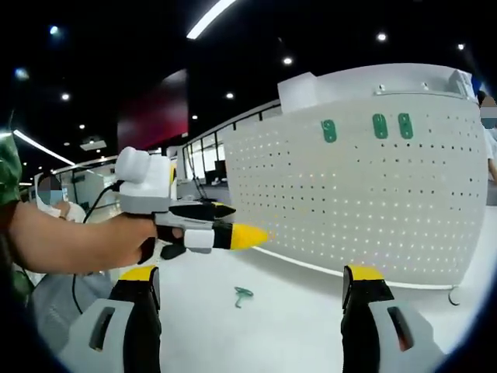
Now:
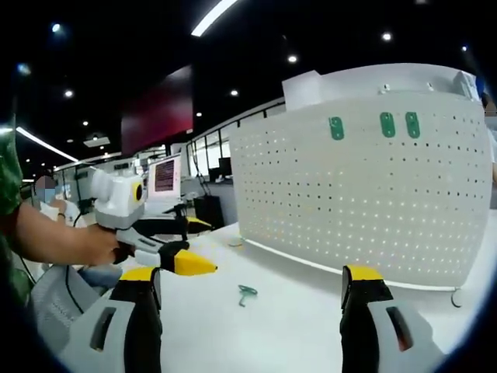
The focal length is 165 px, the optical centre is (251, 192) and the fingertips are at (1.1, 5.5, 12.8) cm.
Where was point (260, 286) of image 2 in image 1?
[256, 288]
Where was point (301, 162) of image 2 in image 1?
[295, 164]
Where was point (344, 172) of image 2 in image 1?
[337, 173]
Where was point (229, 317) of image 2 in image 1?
[226, 318]
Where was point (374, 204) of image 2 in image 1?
[368, 205]
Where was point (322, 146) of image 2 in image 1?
[315, 149]
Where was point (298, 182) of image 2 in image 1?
[292, 184]
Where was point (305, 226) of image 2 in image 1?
[299, 228]
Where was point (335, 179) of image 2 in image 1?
[329, 182]
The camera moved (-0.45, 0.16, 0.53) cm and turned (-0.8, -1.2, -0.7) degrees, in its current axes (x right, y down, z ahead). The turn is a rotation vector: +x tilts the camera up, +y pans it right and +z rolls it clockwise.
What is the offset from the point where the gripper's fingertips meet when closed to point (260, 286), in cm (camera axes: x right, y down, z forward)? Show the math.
Match in image 1: (256, 288)
Lens distortion: too large to triangulate
Estimated depth ≈ 31.9 cm
Right of the camera ≈ 2.1 cm
Down from the camera ≈ 20.7 cm
From the fingertips = (right, down, depth) − fingertips = (2.1, 20.7, 31.9) − (1.1, 5.5, 12.8) = (1.0, 15.2, 19.1) cm
Between the fingers? no
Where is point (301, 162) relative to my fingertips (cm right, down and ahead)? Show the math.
Match in image 1: (295, 164)
Lens distortion: small
Corrected for the turn = (295, 164) rotated by (0.8, 1.2, 0.7) degrees = (299, 162)
Parallax in x = 299 − 301 = -2 px, too small to triangulate
Estimated depth ≈ 34.2 cm
Right of the camera ≈ 11.0 cm
Down from the camera ≈ -6.6 cm
From the fingertips = (right, down, depth) − fingertips = (11.0, -6.6, 34.2) − (1.1, 5.5, 12.8) = (9.9, -12.1, 21.4) cm
Between the fingers? no
